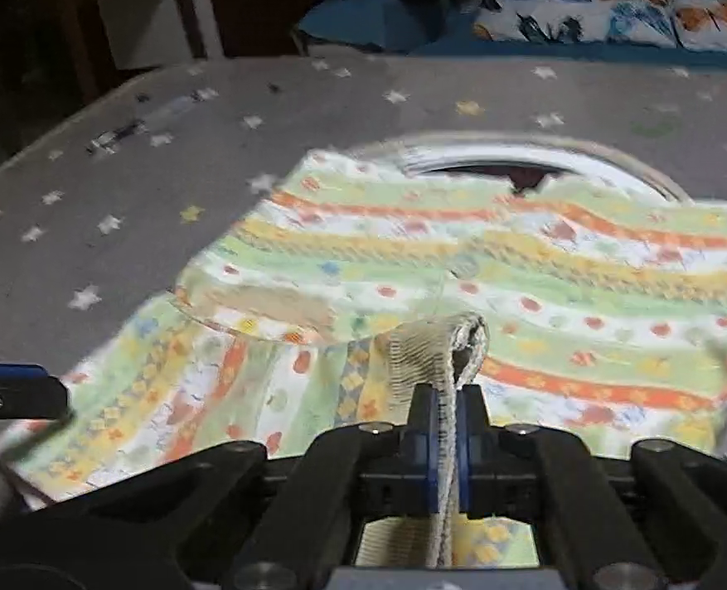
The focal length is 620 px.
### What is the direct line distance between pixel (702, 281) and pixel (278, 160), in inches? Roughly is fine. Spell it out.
thirteen inches

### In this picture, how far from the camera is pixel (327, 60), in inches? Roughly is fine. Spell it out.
twenty-seven inches

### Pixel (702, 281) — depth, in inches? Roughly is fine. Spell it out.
eleven inches

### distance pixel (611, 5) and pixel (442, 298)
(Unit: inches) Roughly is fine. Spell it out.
sixty-four inches

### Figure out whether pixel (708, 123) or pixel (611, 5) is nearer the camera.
pixel (708, 123)

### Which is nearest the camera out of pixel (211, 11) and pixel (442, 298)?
pixel (442, 298)

